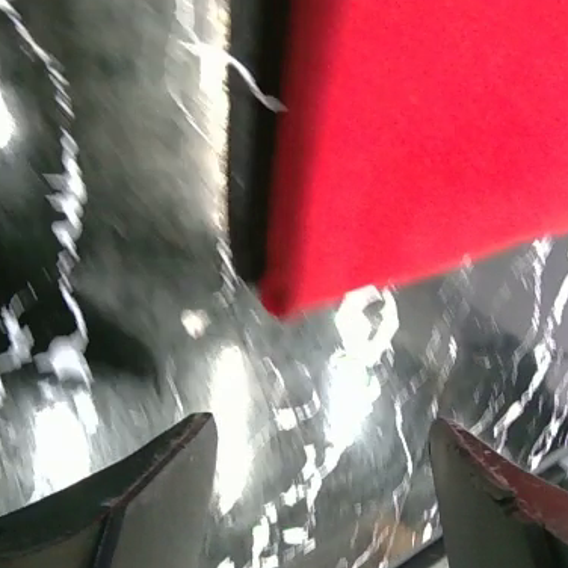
how far do the fingers have to go forward to get to the red cloth near (x=456, y=124)
A) 0.3 in
B) 1.1 in
C) 2.2 in
D) 0.5 in
=> C)
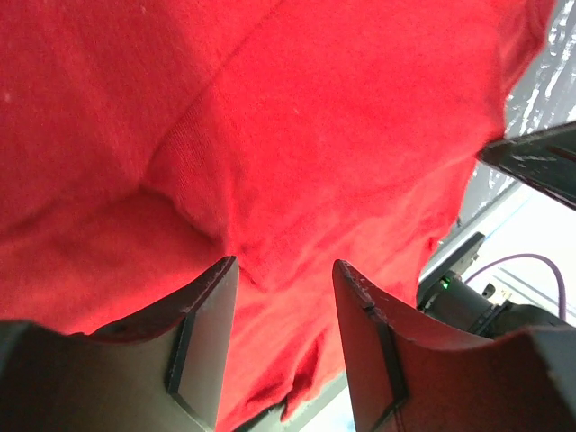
how far do the fingers have to go forward to get to the red cloth near (x=289, y=135)
A) 1.3 in
B) 1.9 in
C) 0.8 in
=> A)
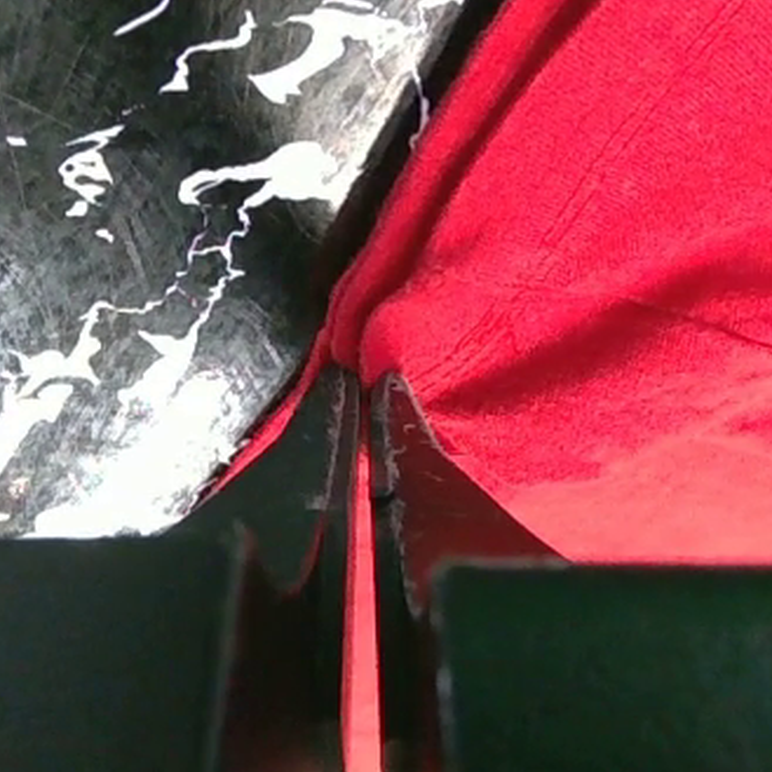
how far do the fingers have to go forward to get to the red cloth near (x=742, y=263)
A) 0.3 in
B) 0.2 in
C) 0.7 in
D) 1.6 in
=> C)
